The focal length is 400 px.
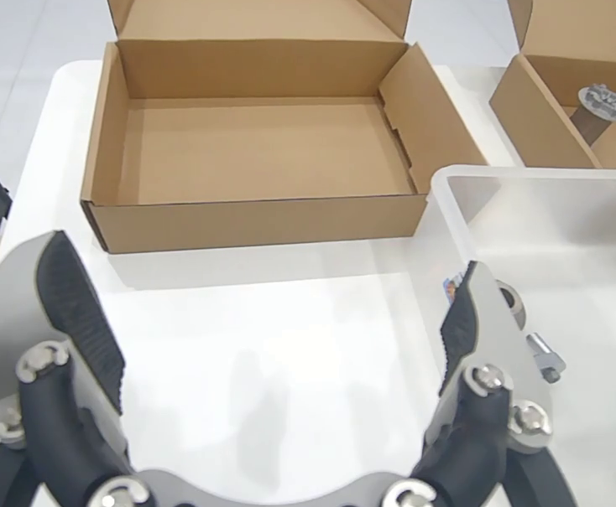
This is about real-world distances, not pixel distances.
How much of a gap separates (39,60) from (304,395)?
1407mm

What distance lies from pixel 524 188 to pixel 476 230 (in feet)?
0.175

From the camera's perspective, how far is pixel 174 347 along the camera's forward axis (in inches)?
11.11

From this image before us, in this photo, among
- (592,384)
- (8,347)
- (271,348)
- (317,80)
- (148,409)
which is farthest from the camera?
(317,80)

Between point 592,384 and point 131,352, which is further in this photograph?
point 592,384

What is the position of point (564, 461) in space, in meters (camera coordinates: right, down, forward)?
(0.179, 0.146, 0.301)

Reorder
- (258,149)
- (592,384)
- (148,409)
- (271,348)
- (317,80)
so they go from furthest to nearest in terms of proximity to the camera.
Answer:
(317,80), (258,149), (592,384), (271,348), (148,409)

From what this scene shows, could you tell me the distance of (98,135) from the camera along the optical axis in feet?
0.949

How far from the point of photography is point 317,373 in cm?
29.7

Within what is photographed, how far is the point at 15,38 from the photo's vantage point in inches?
46.33

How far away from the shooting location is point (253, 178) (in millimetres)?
384

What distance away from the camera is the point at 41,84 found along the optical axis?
1.090m

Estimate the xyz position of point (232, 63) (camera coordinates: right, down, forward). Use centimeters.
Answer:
(-7.7, -19.8, 40.6)

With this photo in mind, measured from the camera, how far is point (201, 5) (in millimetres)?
471

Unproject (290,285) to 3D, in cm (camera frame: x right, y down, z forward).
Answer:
(-1.4, 2.6, 33.0)

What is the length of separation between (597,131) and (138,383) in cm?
53.1

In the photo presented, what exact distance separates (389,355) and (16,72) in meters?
1.393

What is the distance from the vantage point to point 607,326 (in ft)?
1.229

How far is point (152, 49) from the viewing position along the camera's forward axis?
1.221 ft

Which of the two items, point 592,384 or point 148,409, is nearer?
point 148,409

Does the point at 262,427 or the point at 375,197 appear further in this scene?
the point at 375,197

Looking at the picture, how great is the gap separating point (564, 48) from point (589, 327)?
325 mm

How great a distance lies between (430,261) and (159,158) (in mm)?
260
